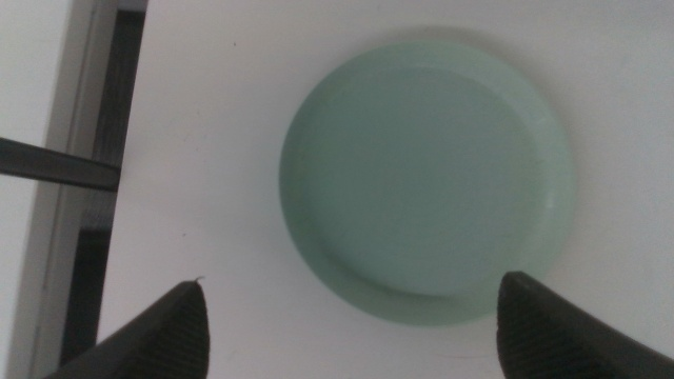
lateral correction for the mint green bowl near <428, 173>: Right.
TCP to the mint green bowl near <428, 173> along tool axis: 19.7 cm.
